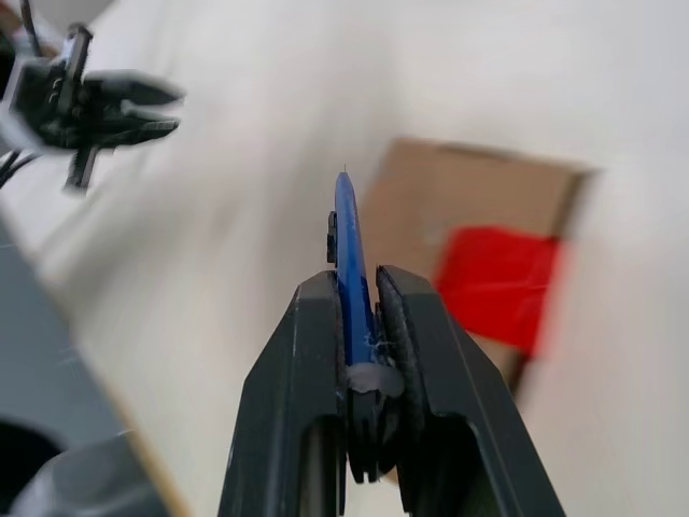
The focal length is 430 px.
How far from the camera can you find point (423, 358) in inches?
2.51

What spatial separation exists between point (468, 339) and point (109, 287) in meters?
0.35

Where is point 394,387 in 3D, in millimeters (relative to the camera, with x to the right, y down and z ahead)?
(9, 20, 64)

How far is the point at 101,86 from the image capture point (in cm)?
28.8

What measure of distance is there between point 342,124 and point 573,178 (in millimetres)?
196

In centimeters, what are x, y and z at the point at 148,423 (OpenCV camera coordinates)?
(-12.4, 11.1, 27.7)

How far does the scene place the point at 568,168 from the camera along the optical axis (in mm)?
186

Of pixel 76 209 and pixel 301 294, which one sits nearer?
pixel 301 294

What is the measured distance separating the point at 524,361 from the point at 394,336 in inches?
4.20

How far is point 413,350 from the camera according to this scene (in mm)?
66

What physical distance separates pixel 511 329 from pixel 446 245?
0.154 ft

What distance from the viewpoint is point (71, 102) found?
0.898 feet

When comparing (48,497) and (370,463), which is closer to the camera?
(370,463)

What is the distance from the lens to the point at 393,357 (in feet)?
0.23

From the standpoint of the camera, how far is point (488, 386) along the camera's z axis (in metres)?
0.06

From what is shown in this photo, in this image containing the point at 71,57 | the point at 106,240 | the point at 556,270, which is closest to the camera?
the point at 556,270

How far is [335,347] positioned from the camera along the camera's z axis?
66 millimetres

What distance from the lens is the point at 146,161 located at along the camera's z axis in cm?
41.1

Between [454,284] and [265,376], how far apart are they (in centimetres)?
12.7

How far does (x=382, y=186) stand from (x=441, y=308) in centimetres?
15.6

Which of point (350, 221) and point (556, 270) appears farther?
point (556, 270)

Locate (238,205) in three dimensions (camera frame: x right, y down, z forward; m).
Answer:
(-0.078, -0.039, 0.337)

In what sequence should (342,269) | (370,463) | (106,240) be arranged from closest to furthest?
(370,463)
(342,269)
(106,240)
